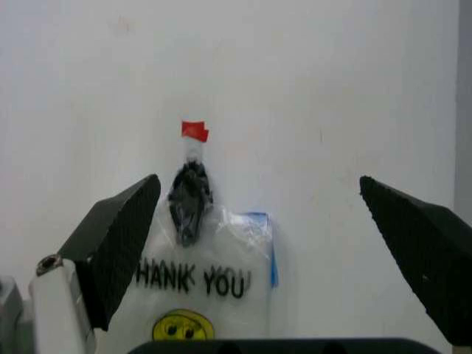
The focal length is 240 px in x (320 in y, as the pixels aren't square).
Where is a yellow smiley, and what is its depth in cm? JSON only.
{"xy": [179, 324], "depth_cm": 46.2}
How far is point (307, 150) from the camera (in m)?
0.47
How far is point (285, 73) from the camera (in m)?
0.48
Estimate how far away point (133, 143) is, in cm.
52.5
